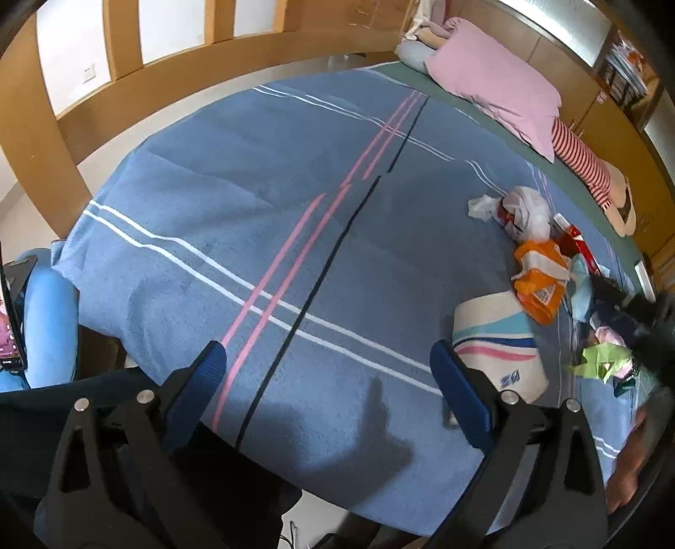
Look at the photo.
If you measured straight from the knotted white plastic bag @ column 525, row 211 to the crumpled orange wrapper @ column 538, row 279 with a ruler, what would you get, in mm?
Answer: About 81 mm.
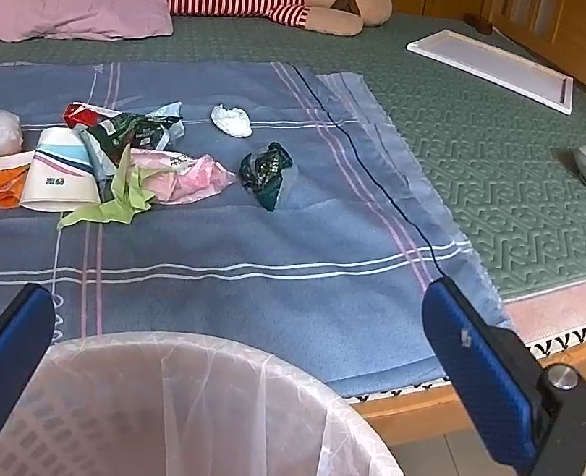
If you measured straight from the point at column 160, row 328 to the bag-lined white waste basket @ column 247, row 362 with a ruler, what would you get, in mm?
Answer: About 126 mm.
